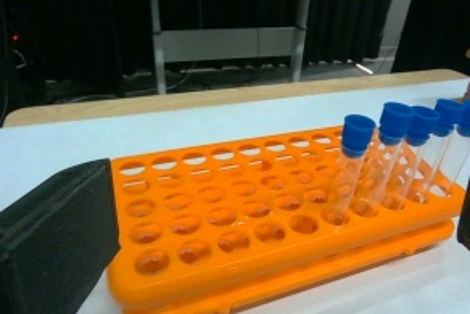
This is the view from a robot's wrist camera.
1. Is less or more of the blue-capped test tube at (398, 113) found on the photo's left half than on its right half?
less
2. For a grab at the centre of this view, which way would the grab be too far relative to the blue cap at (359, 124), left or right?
left
